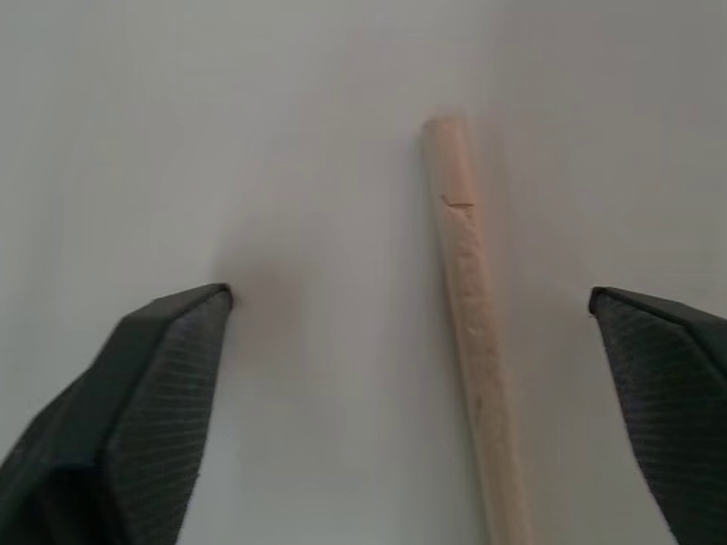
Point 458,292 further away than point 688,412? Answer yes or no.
Yes
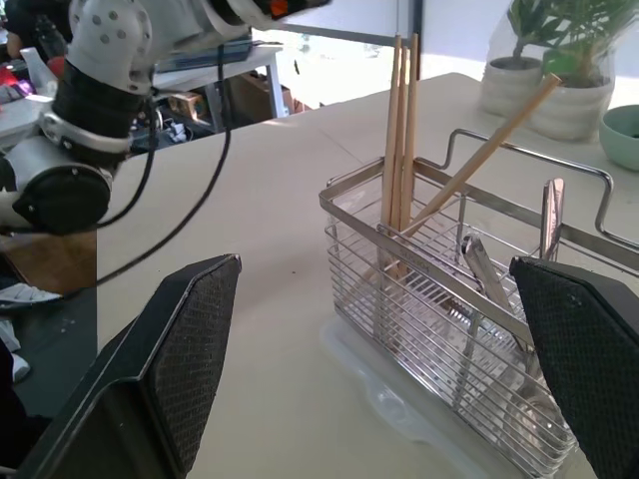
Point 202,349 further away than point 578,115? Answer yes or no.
No
